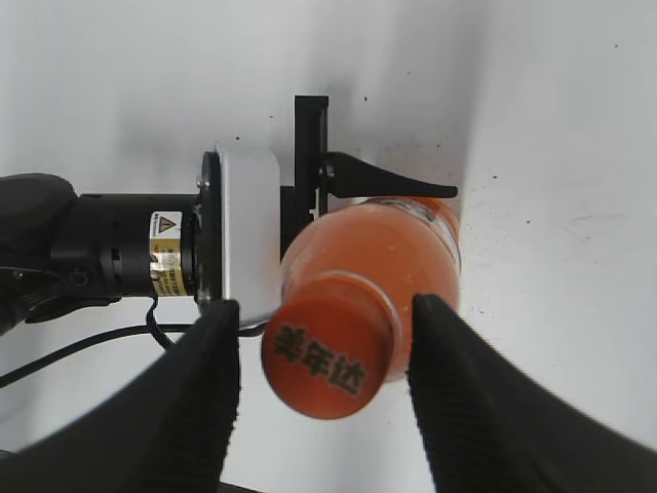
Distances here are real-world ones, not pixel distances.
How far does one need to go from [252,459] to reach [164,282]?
20.6cm

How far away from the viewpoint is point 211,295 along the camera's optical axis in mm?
191

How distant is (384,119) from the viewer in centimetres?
33.4

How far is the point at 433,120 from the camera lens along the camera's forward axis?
32.6 cm

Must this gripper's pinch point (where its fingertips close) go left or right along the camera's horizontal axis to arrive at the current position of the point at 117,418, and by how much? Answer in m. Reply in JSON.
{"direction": "left", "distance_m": 0.029}

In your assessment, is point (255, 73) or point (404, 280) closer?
point (404, 280)

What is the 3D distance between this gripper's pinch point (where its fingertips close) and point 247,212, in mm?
79

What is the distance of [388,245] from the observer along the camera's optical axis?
143 mm

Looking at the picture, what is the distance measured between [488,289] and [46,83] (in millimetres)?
366

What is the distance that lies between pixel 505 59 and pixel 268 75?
0.510ft

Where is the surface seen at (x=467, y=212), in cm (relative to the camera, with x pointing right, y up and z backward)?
(8.9, 1.0, -32.7)

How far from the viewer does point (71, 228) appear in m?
0.24

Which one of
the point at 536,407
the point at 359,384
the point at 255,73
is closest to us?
the point at 536,407

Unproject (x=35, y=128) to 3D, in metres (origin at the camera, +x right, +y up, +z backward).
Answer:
(-0.236, 0.079, -0.407)

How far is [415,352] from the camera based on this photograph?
112mm

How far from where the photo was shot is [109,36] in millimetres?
378

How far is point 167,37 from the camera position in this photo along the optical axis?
0.37 meters

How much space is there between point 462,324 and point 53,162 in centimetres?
39.9

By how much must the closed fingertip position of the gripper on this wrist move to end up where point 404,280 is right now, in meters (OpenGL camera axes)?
(0.021, 0.011, -0.014)

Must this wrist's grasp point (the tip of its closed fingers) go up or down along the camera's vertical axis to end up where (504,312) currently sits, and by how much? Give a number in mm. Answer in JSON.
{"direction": "down", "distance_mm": 29}

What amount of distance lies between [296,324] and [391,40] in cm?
26.1

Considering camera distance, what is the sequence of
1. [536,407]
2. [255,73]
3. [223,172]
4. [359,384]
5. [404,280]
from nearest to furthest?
[536,407]
[359,384]
[404,280]
[223,172]
[255,73]

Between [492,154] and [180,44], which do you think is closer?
[492,154]

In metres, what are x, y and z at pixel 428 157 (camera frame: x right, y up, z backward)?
(0.064, 0.046, -0.329)

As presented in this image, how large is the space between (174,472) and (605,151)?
0.31 meters

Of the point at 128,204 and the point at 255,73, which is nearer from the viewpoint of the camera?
the point at 128,204

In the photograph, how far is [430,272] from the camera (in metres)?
0.15
